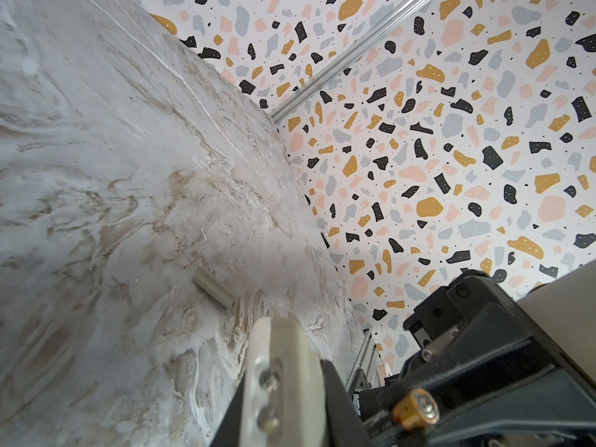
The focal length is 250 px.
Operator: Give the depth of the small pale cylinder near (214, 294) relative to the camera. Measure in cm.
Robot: 28.3 centimetres
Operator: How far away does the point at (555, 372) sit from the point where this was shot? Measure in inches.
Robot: 4.3 inches
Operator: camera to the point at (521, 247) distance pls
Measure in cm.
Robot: 66.3 centimetres
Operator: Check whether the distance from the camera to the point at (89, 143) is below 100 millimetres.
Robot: no
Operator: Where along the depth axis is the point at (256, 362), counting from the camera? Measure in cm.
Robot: 6.5 centimetres
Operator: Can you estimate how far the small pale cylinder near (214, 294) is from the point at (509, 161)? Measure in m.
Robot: 0.786 metres
